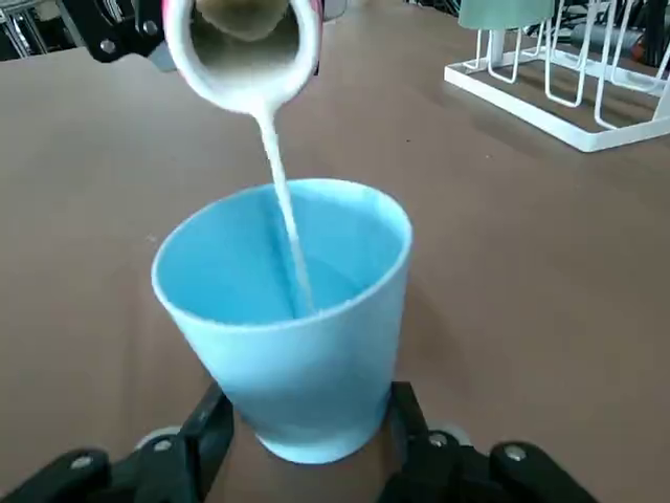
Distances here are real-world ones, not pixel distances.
The distance from the point at 339,310 to the point at 159,431 is 12 cm.
Along the camera's viewing axis, the point at 117,86 is 65 cm out.
Measured in 3D, the distance from the point at 483,52 to the point at 230,247 is 46 cm.
